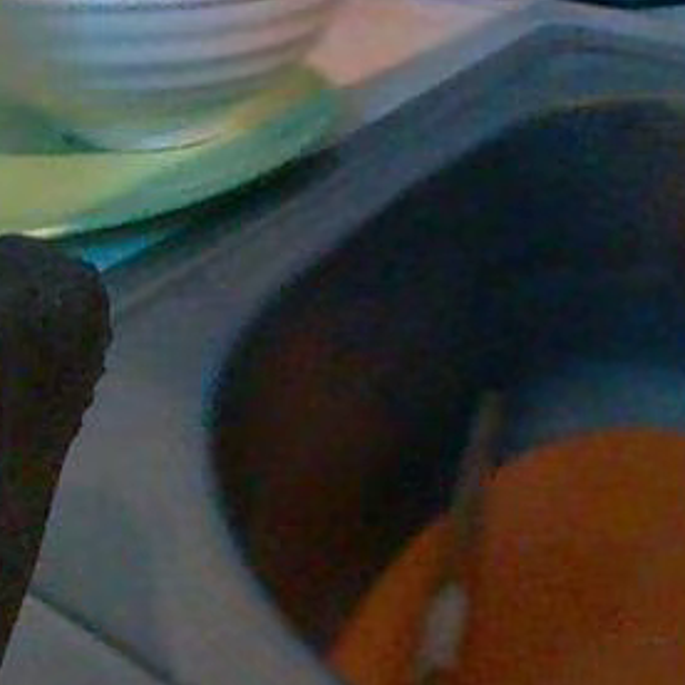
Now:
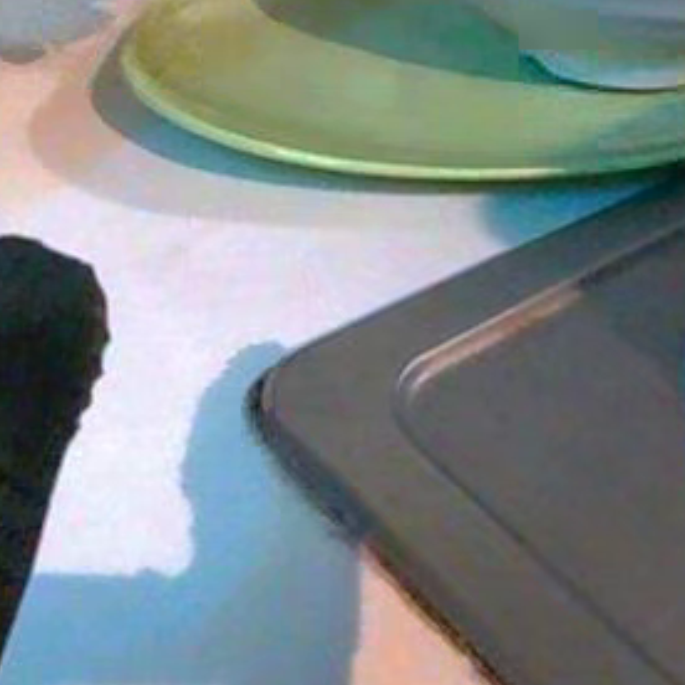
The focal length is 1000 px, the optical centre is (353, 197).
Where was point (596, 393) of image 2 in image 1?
[111, 425]
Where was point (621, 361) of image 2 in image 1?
[136, 391]
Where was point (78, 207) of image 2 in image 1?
out of view
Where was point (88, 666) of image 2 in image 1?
out of view
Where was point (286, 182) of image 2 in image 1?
out of view
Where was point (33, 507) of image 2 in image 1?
on the gripper
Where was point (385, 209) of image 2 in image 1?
out of view
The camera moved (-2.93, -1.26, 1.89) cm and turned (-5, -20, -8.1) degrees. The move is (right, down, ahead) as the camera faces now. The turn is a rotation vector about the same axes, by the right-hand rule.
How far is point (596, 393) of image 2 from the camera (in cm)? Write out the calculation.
Same point in image 1: (111, 425)
Lens distortion: small
Without the rotation = (111, 425) rotated by (5, 20, 8.1) degrees = (443, 319)
Parallax in x = 443 − 596 = -153 px
Pixels from centre = 443 − 353 = 90 px
Depth = (focal length × move right − pixels from centre × move ahead) ÷ parallax = (1000 × (-2.93) − 90 × 1.89) ÷ (-153) = (-2930 − 170.1) ÷ (-153) = -3100.1 ÷ (-153) = 20.3 cm
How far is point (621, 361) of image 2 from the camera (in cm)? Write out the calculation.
Same point in image 1: (136, 391)
Lens distortion: small
Without the rotation = (136, 391) rotated by (5, 20, 8.1) degrees = (470, 292)
Parallax in x = 470 − 621 = -151 px
Pixels from centre = 470 − 353 = 117 px
Depth = (focal length × move right − pixels from centre × move ahead) ÷ parallax = (1000 × (-2.93) − 117 × 1.89) ÷ (-151) = (-2930 − 221.13) ÷ (-151) = -3151.13 ÷ (-151) = 20.9 cm
